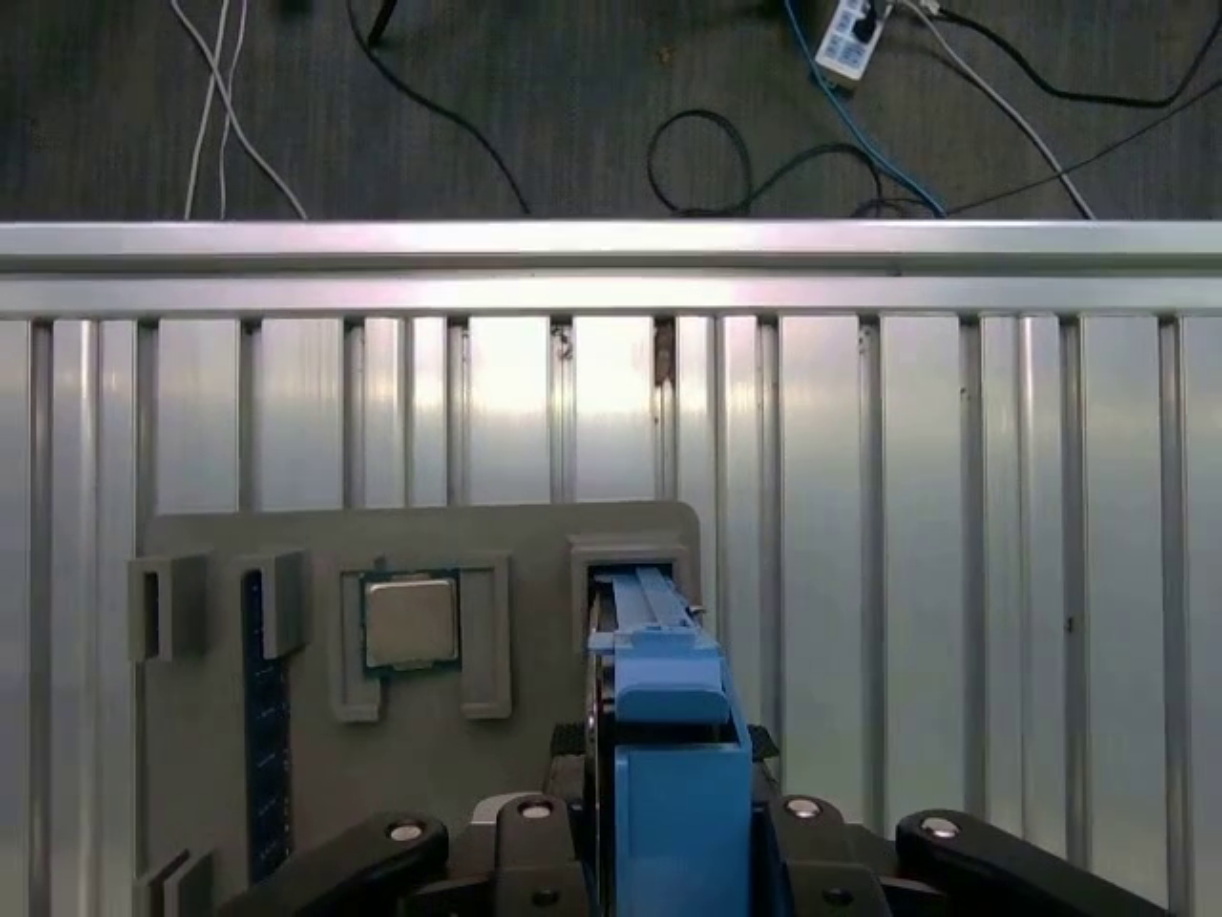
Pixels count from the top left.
The small silver square chip is roughly 3.2 centimetres across.
From the lens, the small silver square chip is about 27.3 centimetres away.
